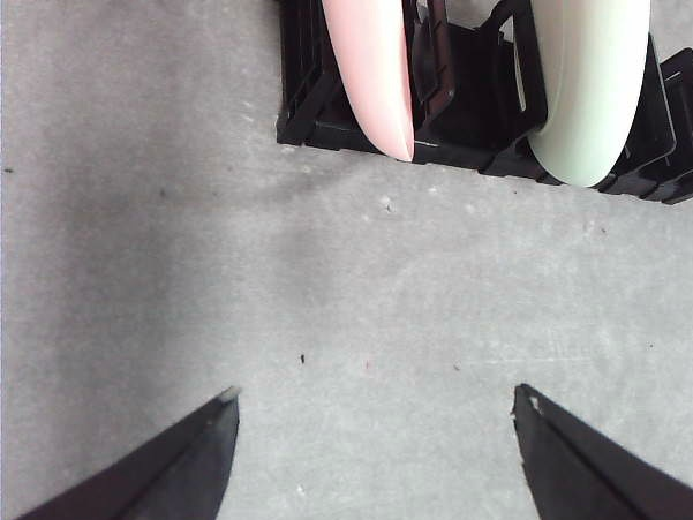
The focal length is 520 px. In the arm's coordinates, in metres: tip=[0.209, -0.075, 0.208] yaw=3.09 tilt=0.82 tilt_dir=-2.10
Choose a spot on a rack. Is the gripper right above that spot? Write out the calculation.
Rack: at (461, 104)
Spot straight below the gripper: (227, 441)
Offset right in the image ≈ 0.147 m
Offset up in the image ≈ 0.243 m
Image right, in the arm's axes = (cos(yaw), sin(yaw)) = (cos(3.09), sin(3.09)) = (-0.999, 0.052)
Image up, in the arm's axes = (-sin(yaw), cos(yaw)) = (-0.052, -0.999)
Move = offset right × image right + offset up × image up = 0.147 × (-0.999, 0.052) + 0.243 × (-0.052, -0.999) = (-0.159, -0.235) m
Goal = tip + move = (0.209, -0.075) + (-0.159, -0.235) = (0.050, -0.310) m
Length of the move = √((-0.159)² + (-0.235)²) = 0.284 m
Lined up (within 0.02 m)? 0.284 ≥ 0.02, so no
